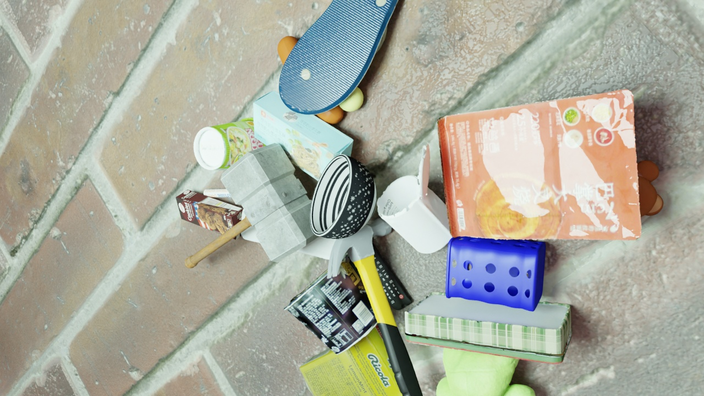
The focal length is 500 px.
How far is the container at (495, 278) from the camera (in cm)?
68.0
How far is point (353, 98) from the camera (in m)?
0.75
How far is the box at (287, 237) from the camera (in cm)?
87.2
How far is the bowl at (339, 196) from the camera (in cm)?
72.2
